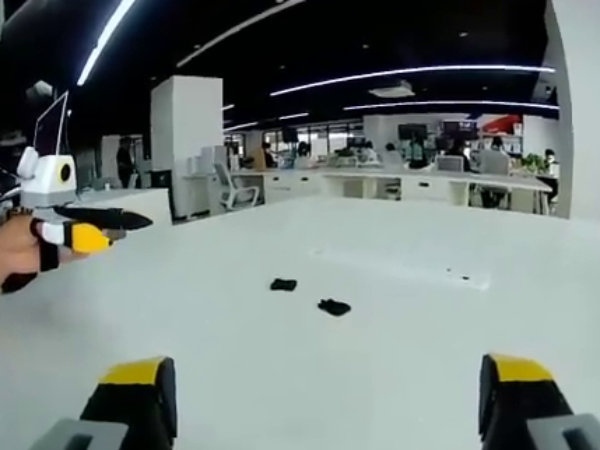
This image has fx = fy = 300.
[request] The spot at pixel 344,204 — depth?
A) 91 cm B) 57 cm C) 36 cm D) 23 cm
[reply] A
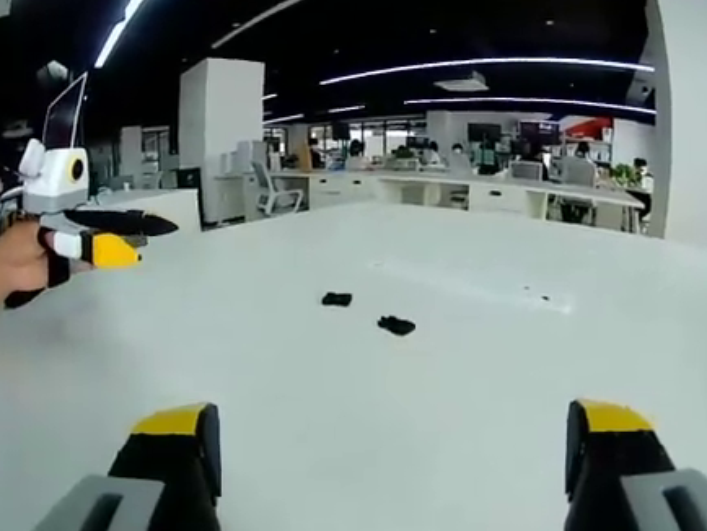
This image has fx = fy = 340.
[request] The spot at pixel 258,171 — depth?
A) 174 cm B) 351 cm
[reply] B
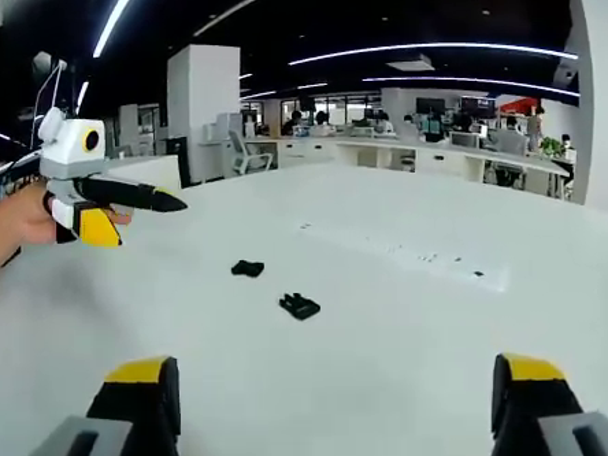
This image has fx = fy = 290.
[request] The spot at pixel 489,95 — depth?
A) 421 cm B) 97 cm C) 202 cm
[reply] A
